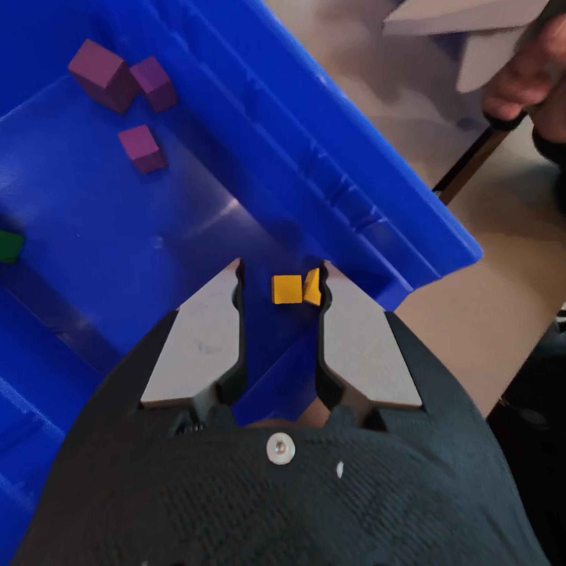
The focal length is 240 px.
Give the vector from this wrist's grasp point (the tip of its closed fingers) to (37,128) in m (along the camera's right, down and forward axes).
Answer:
(-0.174, -0.095, 0.016)

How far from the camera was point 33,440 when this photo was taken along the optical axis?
0.110 metres

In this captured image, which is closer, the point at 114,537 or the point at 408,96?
the point at 114,537

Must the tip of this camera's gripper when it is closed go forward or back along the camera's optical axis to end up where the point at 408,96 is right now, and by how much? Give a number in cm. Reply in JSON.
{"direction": "forward", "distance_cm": 7.0}

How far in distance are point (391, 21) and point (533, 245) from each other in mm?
245

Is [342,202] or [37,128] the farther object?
[37,128]

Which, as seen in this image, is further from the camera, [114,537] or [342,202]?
[342,202]

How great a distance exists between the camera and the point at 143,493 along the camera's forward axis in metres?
0.043

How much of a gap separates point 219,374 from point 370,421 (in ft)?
0.143

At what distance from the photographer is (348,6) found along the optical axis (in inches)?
8.55

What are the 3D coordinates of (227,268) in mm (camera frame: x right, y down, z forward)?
(-28, -7, 120)

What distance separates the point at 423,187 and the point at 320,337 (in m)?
0.079

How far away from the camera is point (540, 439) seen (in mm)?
286

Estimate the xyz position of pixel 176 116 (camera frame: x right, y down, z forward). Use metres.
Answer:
(-0.083, -0.130, 0.185)

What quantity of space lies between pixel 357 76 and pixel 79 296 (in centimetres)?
29.2

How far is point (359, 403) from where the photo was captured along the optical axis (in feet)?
0.210

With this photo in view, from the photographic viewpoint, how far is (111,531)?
4.0 centimetres

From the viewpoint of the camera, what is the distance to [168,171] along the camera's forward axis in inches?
7.17

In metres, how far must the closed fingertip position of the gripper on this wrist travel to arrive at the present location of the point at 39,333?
0.165

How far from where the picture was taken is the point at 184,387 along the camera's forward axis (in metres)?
0.065

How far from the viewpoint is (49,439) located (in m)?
0.115

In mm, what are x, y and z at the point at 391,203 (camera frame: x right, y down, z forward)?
(53, -39, 116)

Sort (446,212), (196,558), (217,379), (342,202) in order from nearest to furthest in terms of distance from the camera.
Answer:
(196,558) → (217,379) → (446,212) → (342,202)

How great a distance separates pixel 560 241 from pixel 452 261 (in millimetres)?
237

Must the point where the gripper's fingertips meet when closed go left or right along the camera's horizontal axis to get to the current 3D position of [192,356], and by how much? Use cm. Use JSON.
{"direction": "left", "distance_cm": 2.8}

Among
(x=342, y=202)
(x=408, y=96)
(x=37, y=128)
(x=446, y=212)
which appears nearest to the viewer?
(x=446, y=212)

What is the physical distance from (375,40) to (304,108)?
7.64 inches
